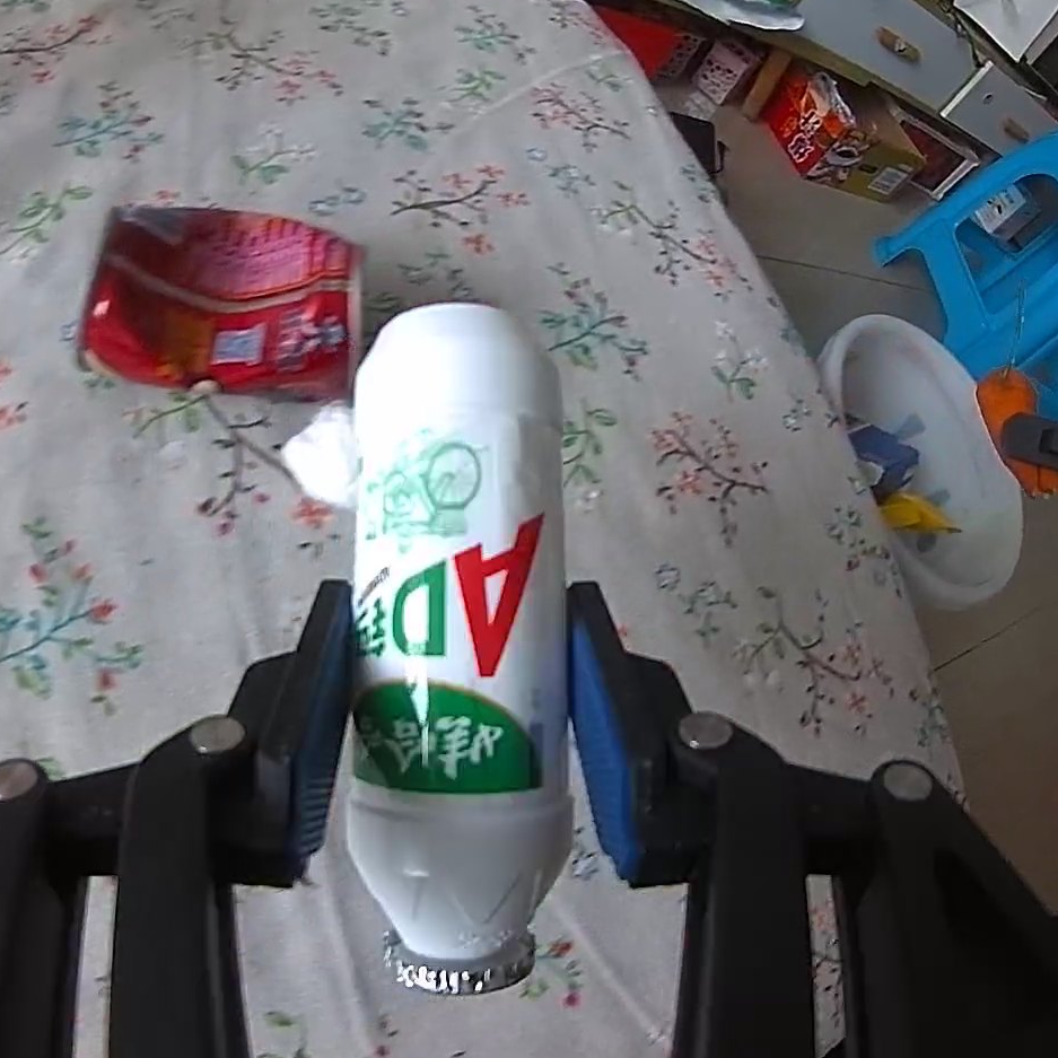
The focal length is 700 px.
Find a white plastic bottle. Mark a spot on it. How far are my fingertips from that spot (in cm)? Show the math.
Where the fingertips would meet: at (455, 610), depth ≈ 13.1 cm
White plastic bottle: at (460, 757), depth ≈ 9.2 cm
Forward = object depth - fingertip depth = 9.2 - 13.1 = -3.9 cm
Right of the fingertips ≈ 0.1 cm
Down from the fingertips ≈ 1.2 cm
Total distance = √(forward² + right² + down²) = √((-3.9)² + 0.1² + 1.2²) = 4.1 cm
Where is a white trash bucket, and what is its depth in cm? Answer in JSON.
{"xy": [886, 375], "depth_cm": 40.8}
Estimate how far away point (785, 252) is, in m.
0.91
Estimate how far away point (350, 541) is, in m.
0.20
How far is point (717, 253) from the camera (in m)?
0.32
